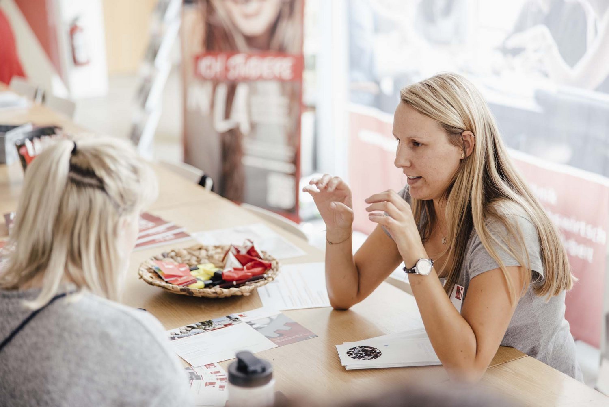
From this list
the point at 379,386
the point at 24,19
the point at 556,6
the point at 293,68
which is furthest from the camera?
the point at 24,19

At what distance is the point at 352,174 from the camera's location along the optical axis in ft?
14.6

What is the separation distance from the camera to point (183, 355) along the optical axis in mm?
1394

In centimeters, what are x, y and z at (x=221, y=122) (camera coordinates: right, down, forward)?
(-62, -61, 450)

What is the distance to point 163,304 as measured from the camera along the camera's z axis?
1.65 metres

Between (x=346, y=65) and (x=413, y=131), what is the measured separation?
114 inches

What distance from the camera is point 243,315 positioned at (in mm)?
1608

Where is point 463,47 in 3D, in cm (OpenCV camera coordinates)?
(90, -88, 338)

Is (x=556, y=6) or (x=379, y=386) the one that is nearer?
(x=379, y=386)

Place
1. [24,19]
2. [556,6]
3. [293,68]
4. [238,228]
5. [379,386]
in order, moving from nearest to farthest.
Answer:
[379,386], [238,228], [556,6], [293,68], [24,19]

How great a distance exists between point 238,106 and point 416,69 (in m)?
1.36

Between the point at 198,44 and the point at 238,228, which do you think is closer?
the point at 238,228

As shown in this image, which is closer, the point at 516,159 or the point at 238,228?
the point at 238,228

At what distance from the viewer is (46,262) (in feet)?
3.15

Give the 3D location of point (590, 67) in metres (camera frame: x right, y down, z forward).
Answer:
(1.25, -0.59, 2.61)

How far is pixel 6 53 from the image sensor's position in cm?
529

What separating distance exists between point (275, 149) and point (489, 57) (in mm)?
1679

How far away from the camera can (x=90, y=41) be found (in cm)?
649

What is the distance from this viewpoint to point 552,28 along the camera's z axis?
2787mm

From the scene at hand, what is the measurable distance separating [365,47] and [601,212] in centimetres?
203

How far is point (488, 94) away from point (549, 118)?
43 centimetres

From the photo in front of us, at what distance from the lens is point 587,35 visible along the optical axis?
8.61 feet

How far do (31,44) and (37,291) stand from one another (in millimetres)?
6420
